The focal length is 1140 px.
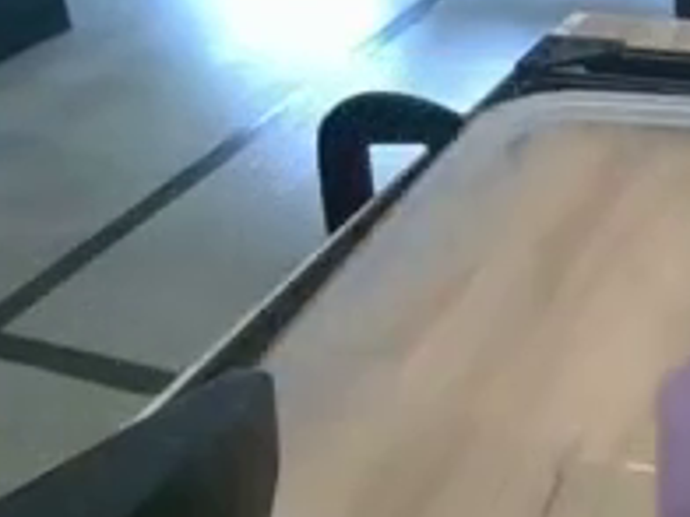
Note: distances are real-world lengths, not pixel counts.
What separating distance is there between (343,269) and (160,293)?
1.796 m

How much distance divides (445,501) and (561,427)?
6.2cm

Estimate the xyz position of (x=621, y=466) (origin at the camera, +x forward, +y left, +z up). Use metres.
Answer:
(0.447, -0.111, -0.083)

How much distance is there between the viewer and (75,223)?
2.690m

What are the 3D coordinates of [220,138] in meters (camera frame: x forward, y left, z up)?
(3.012, 0.309, 0.310)

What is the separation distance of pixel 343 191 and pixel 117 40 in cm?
324.3

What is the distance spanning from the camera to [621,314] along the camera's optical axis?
0.539 m

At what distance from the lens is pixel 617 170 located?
670 mm

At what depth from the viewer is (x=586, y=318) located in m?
0.540

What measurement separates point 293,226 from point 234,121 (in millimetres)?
665

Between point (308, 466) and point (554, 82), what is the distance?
0.386 meters

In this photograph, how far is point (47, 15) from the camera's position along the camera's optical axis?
387.6 centimetres

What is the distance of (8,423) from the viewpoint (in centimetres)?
204.2

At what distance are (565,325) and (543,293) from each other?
3.1 cm

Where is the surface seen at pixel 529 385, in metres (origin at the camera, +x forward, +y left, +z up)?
(0.502, -0.083, -0.056)

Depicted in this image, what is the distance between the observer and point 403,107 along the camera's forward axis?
26.92 inches

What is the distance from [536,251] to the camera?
1.968 ft

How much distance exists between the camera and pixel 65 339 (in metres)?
2.260
